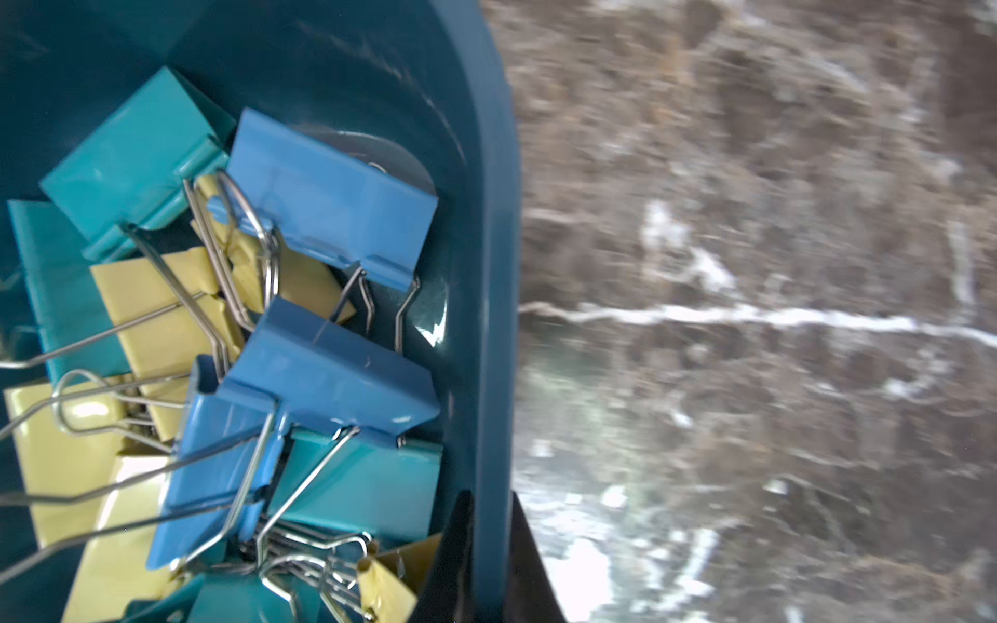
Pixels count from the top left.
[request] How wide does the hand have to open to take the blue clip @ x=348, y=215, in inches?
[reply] 1.1 inches
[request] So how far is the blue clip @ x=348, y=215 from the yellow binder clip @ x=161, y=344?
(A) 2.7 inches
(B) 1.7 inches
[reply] (A)
